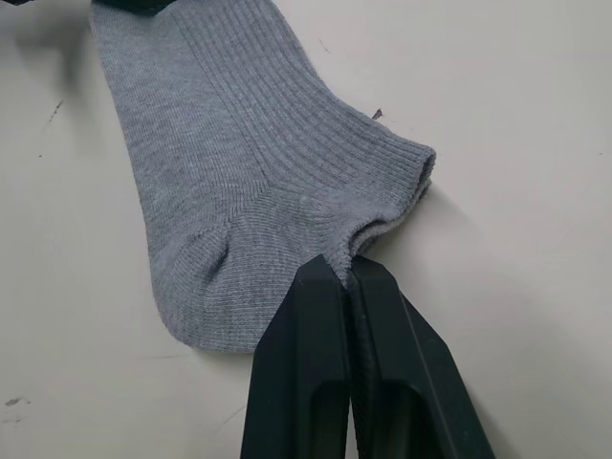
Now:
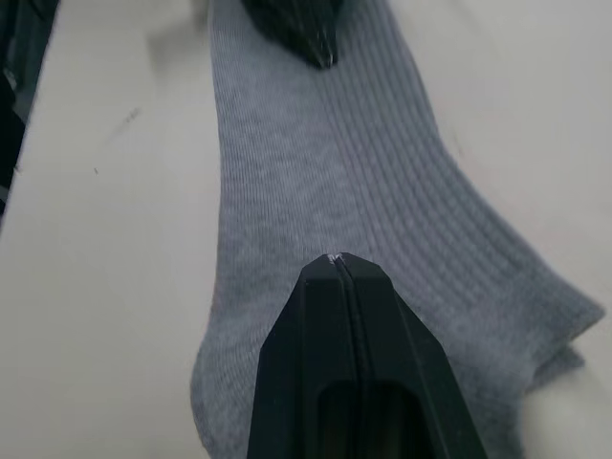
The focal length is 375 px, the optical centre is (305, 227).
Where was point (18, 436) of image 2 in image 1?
[68, 365]
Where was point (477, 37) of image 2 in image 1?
out of view
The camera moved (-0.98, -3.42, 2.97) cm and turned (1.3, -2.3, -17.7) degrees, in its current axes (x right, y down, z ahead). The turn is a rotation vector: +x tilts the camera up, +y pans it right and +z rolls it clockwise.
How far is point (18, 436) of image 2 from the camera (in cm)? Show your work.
In image 1: (68, 365)
Lens distortion: small
With the camera's turn undone = (68, 365) rotated by (-1.3, 2.3, 17.7) degrees = (56, 296)
Parallax in y = 296 - 436 = -140 px
Pixels from centre = 296 - 227 = 69 px
Depth = (focal length * move down - pixels from centre * move ahead) / parallax = (375 * (-3.42) - 69 * 2.97) / (-140) = (-1282.5 - 204.93) / (-140) = -1487.43 / (-140) = 10.6 cm
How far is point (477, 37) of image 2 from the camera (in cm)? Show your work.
In image 1: out of view, so can't triangulate
Depth by eye: about 17.3 cm
